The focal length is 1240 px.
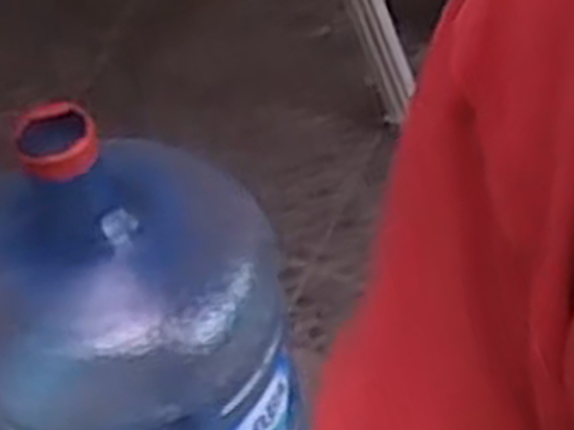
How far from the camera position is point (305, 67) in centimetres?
196.8

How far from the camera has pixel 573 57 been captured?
239 mm

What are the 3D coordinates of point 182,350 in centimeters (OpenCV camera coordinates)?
(-7.4, 9.8, 89.9)

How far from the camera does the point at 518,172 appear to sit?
0.854ft

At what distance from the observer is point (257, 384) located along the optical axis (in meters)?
0.99

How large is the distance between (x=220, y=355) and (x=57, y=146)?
18.9cm

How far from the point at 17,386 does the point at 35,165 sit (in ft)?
0.55

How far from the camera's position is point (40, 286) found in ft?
3.03

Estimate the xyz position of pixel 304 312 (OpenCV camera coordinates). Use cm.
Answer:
(2.5, 13.7, 174.1)

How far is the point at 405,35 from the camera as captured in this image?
189.1 centimetres

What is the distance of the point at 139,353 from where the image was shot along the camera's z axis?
2.903 feet

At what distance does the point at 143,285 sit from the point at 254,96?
106.8 centimetres

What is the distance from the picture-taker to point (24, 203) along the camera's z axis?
0.95 m

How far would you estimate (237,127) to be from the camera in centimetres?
189.8

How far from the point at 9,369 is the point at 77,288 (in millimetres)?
82

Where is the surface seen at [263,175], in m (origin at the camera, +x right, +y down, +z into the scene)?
(-0.034, -0.056, 1.818)
